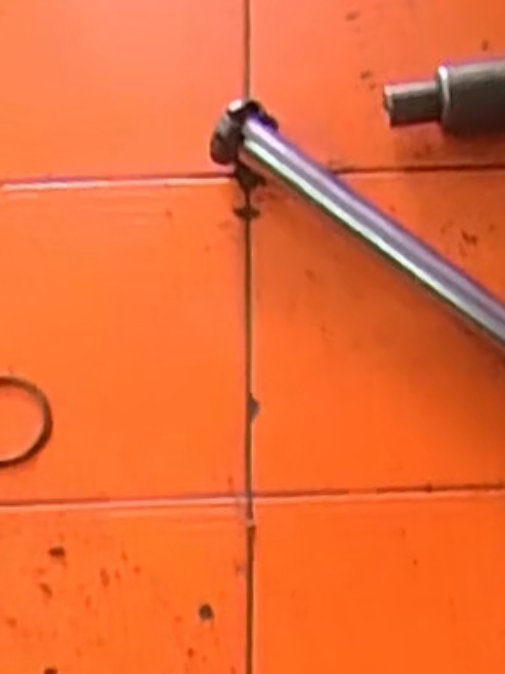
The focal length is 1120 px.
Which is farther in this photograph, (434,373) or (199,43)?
(199,43)

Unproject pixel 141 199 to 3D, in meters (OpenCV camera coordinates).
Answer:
(-0.065, -0.081, 0.691)

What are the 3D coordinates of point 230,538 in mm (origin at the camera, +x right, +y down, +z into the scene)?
(-12, 107, 594)

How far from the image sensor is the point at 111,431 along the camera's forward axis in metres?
0.631

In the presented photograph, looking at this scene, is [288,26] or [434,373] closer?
[434,373]

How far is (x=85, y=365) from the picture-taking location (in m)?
0.655

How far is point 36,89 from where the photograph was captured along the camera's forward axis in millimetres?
780

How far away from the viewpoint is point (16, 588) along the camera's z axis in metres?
0.597

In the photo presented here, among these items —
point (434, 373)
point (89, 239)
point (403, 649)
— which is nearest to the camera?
point (403, 649)

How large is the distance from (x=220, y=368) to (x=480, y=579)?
0.609 ft

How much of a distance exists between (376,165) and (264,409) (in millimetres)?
172

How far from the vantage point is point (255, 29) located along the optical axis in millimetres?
743

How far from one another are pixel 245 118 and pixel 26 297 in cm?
16.5

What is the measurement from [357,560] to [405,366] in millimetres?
115

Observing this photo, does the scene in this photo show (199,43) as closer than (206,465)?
No

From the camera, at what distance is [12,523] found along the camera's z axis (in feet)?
2.013

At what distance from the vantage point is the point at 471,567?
22.55 inches

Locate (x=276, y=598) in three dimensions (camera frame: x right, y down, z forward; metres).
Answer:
(0.012, 0.136, 0.578)

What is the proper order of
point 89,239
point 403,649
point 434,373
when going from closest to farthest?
point 403,649 < point 434,373 < point 89,239

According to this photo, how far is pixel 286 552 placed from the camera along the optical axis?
588mm

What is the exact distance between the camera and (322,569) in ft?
1.905

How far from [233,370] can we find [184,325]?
42 millimetres

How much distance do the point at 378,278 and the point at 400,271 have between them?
0.013m
